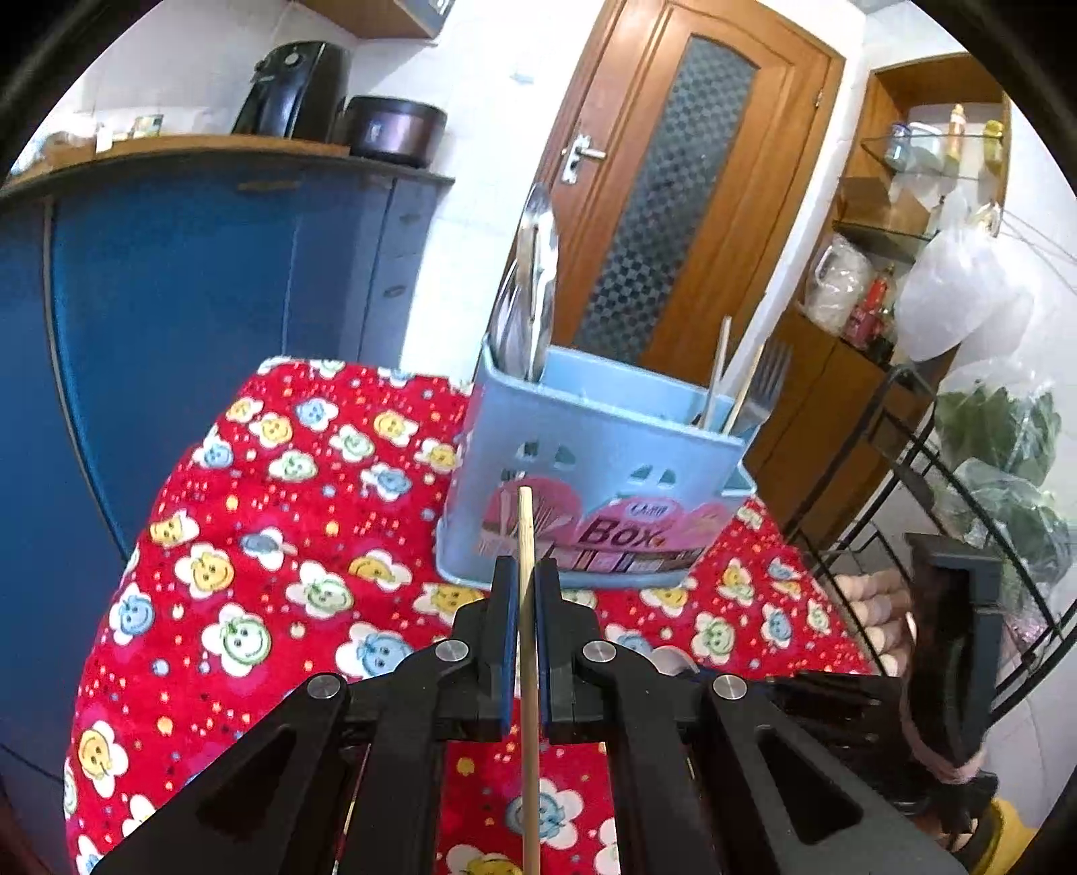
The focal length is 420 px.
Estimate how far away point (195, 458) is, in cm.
24.8
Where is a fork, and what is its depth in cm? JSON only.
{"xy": [772, 369], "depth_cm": 24.9}
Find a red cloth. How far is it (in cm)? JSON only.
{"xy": [282, 560], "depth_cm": 21.2}
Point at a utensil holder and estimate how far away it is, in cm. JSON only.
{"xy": [633, 490], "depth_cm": 21.3}
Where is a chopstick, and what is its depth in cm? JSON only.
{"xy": [525, 523], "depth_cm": 13.2}
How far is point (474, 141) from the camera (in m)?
1.05
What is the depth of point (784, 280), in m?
1.17
